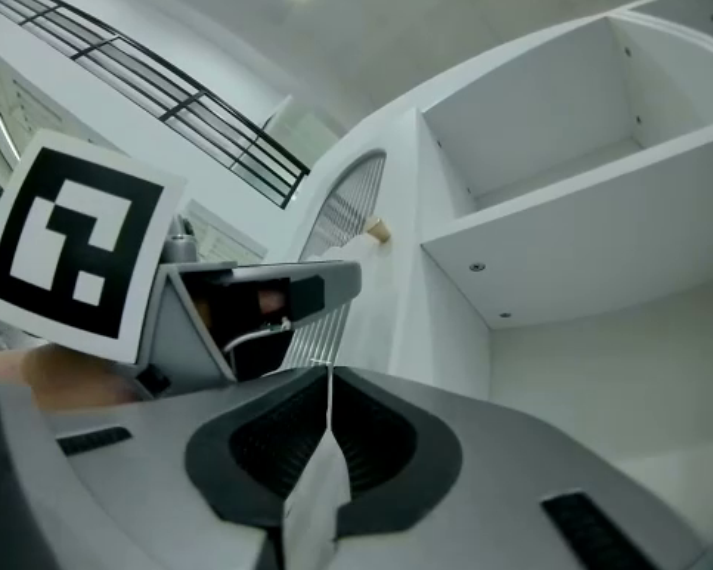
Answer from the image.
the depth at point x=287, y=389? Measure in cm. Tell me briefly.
That's 8 cm.

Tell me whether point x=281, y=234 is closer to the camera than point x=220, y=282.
no

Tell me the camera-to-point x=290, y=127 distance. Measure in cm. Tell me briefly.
Approximately 302 cm.

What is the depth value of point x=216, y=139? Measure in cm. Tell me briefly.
It's about 170 cm away.

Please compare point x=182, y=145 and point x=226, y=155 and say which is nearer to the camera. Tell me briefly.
The nearer one is point x=182, y=145.

